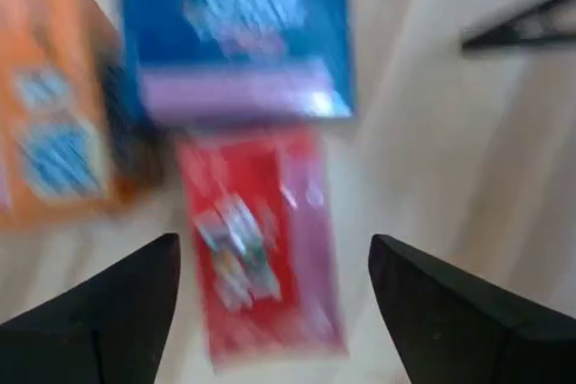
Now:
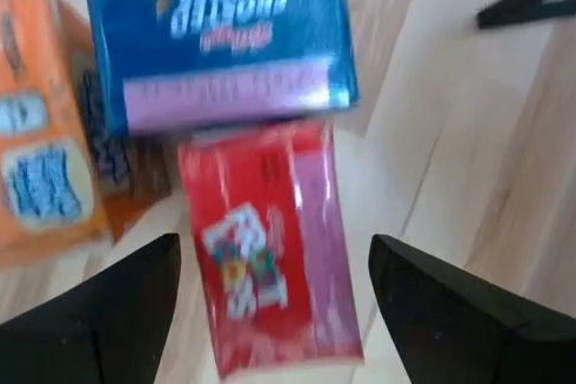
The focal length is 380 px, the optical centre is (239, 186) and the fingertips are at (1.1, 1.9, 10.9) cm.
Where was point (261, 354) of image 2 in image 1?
[252, 341]
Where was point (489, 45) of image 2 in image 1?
[471, 70]
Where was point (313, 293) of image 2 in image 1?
[302, 288]
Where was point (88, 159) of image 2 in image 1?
[106, 141]
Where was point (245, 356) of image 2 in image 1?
[235, 343]
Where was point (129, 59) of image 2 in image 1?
[153, 52]
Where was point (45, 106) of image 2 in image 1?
[69, 88]
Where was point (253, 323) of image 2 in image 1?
[244, 312]
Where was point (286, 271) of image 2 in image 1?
[277, 265]
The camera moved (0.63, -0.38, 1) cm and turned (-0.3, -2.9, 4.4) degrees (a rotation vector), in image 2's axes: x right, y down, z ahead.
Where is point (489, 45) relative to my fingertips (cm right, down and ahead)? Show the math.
Match in image 1: (471, 70)
Lens distortion: small
Corrected for the turn = (471, 70) rotated by (0.3, 2.9, -4.4) degrees = (489, 45)
Disparity in x = 489 − 489 = 0 px, too small to triangulate
Estimated depth ≈ 21.6 cm
Right of the camera ≈ 14.4 cm
Down from the camera ≈ -8.2 cm
Offset = (right, down, depth) − fingertips = (14.4, -8.2, 21.6) − (1.1, 1.9, 10.9) = (13.3, -10.1, 10.7) cm
Between the fingers? no
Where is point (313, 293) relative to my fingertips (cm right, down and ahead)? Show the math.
Match in image 1: (302, 288)
Lens distortion: small
Corrected for the turn = (302, 288) rotated by (0.3, 2.9, -4.4) degrees = (329, 281)
Disparity in x = 329 − 313 = 16 px
Pixels from centre = 329 − 239 = 90 px
Depth = (focal length × move right − pixels from centre × move ahead) ÷ disparity = (380 × 0.63 − 90 × 1) ÷ 16 = (239.4 − 90) ÷ 16 = 149.4 ÷ 16 = 9.3 cm
Right of the camera = (x − centre x) × depth ÷ focal length = (313 − 239) × 9.3 ÷ 380 = 1.8 cm
Down from the camera = (y − centre y) × depth ÷ focal length = (293 − 186) × 9.3 ÷ 380 = 2.6 cm
Offset = (right, down, depth) − fingertips = (1.8, 2.6, 9.3) − (1.1, 1.9, 10.9) = (0.7, 0.7, -1.6) cm
Between the fingers? yes
